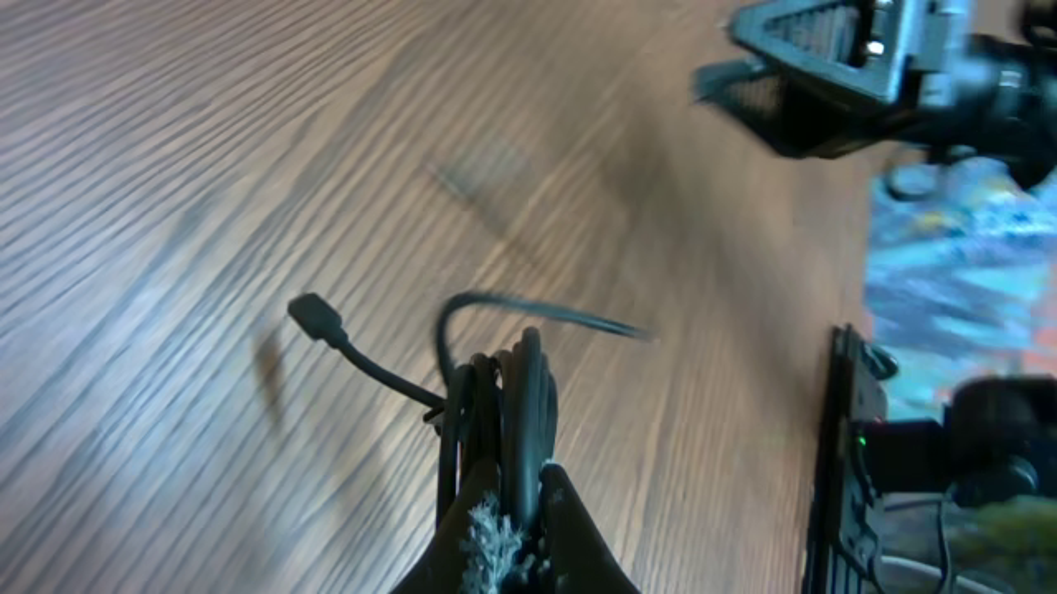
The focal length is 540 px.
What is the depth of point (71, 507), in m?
0.178
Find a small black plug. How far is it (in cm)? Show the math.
Pixel: (309, 311)
Endpoints: (295, 297), (341, 342)
Size in the image = √((341 - 295)² + (342 - 297)²) = 64 px
Actual size ≈ 2.9 cm
Distance from the camera = focal length × actual size / size in the image = 540 × 2.9 / 64 = 24.5 cm
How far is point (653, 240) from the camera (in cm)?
42.5
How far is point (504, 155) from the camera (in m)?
0.347
